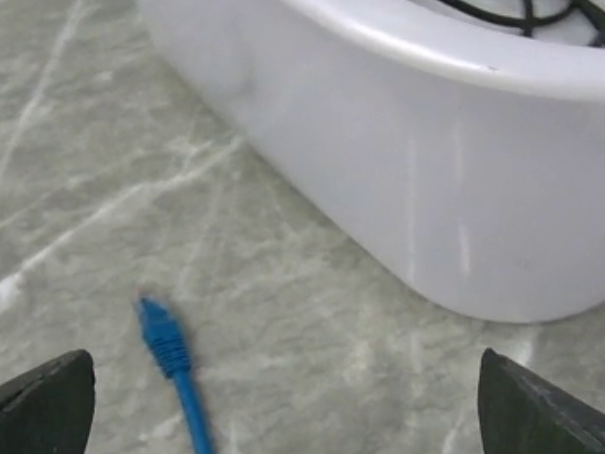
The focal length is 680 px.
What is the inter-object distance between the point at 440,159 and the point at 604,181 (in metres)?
0.04

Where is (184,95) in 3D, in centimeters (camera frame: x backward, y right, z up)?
(-37.2, -6.3, 7.0)

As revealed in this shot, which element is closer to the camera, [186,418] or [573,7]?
[186,418]

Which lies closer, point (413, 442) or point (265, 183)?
point (413, 442)

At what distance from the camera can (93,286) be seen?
297 mm

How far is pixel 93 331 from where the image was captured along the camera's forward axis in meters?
0.28

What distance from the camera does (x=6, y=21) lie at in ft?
1.40

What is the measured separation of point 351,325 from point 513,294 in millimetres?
67

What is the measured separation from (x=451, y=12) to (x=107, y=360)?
10.55 inches

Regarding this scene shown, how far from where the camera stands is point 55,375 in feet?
0.42

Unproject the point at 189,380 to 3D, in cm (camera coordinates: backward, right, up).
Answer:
(-26.0, -4.4, -6.0)

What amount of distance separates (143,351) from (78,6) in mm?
256

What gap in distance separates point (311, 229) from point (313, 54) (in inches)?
4.74

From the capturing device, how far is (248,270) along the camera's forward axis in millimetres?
296

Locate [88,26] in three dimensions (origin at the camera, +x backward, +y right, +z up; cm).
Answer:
(-41.8, -12.9, 12.0)

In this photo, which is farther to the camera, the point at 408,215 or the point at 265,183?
the point at 265,183

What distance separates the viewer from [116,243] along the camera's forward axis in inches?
12.26

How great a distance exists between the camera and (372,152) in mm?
218

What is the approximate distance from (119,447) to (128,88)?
0.21 metres

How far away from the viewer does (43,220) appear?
1.059 ft

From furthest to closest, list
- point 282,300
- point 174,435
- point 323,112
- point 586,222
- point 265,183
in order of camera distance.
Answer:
point 265,183, point 282,300, point 174,435, point 323,112, point 586,222

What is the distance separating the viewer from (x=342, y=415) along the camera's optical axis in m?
0.25

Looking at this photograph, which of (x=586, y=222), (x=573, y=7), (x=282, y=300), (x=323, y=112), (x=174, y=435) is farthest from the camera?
(x=573, y=7)
